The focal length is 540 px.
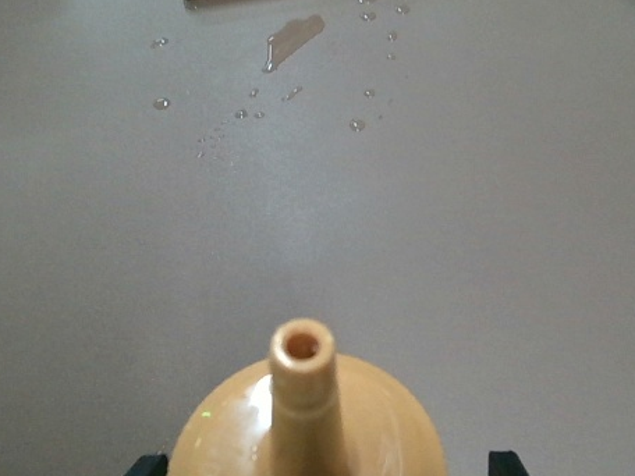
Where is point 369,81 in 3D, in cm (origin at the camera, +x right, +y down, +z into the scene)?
(3.7, -11.0, 38.2)

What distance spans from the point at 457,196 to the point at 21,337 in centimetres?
25.4

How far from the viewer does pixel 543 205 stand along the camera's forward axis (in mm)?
320

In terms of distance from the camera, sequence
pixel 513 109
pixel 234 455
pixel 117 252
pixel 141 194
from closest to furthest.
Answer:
pixel 234 455 < pixel 117 252 < pixel 141 194 < pixel 513 109

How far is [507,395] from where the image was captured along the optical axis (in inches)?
10.21

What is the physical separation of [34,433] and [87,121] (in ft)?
0.661

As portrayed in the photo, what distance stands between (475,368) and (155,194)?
0.213 meters

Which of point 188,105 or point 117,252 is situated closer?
point 117,252

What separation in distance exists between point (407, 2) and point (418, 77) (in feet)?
0.278

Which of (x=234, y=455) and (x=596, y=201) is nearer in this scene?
(x=234, y=455)

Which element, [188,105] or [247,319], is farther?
[188,105]

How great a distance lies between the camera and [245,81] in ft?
1.267

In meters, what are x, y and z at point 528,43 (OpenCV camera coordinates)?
(0.158, -0.146, 0.397)

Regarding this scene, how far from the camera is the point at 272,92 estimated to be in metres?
0.380

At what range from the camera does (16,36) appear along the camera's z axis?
419mm

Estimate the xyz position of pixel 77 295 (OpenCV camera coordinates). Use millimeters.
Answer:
(-130, 32, 303)

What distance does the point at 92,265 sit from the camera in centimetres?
31.3

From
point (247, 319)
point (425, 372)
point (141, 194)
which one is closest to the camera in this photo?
point (425, 372)

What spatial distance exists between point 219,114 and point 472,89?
0.175m

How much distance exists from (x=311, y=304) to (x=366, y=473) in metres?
0.177

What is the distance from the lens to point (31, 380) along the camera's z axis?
0.279 metres

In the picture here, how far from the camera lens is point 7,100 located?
1.261 ft

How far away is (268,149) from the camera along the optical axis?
35.2 centimetres
